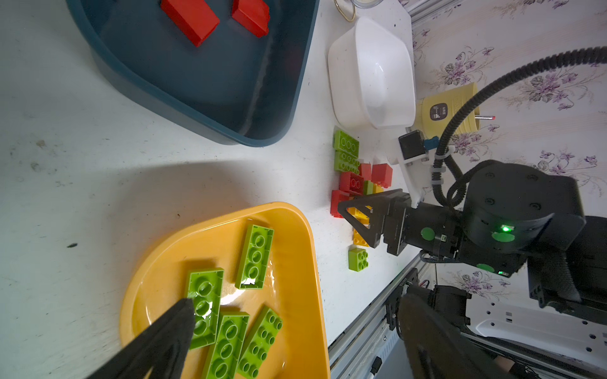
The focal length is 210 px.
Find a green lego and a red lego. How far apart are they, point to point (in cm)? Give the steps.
Green lego: at (266, 327), depth ≈ 24.9 cm
Red lego: at (251, 20), depth ≈ 24.1 cm
Difference in the image plane ≈ 33.0 cm
Depth difference = 24.9 - 24.1 = 0.8 cm
Straight-line distance = √(difference in the image plane² + depth difference²) = √(33.0² + 0.8²) = 33.0 cm
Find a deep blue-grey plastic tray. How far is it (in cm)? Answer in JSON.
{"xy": [224, 87], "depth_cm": 23.1}
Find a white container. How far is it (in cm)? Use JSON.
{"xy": [370, 61], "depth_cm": 46.6}
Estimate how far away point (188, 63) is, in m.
0.206
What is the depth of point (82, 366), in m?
0.154
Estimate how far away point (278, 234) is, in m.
0.256
